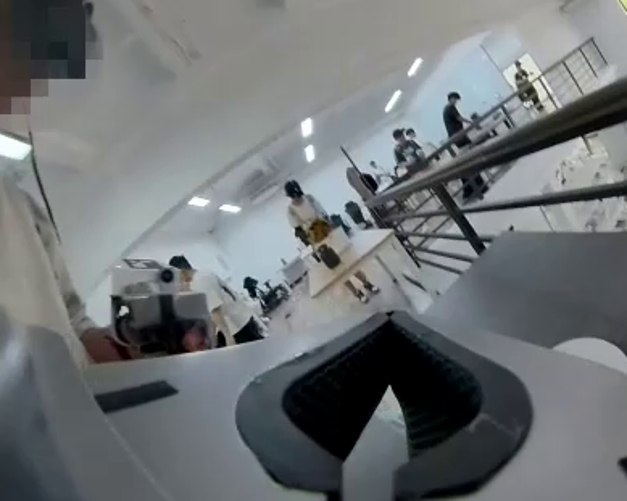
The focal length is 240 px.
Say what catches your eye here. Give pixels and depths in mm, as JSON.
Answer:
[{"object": "pale long table", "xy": [358, 261], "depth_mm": 1704}]

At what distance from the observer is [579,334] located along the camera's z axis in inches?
8.69

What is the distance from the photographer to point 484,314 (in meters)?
0.42

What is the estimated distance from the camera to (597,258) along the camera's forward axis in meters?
0.25

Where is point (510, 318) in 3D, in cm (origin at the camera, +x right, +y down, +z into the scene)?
(35.2, 14.7, 36.1)

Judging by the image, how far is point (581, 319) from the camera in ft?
0.76

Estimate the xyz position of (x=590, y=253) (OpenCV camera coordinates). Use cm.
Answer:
(49.8, 3.7, 26.8)

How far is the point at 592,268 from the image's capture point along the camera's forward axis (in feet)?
0.83

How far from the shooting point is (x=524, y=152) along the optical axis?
409 mm

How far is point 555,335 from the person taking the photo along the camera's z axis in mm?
258

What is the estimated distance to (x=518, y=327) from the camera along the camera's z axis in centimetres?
33.2
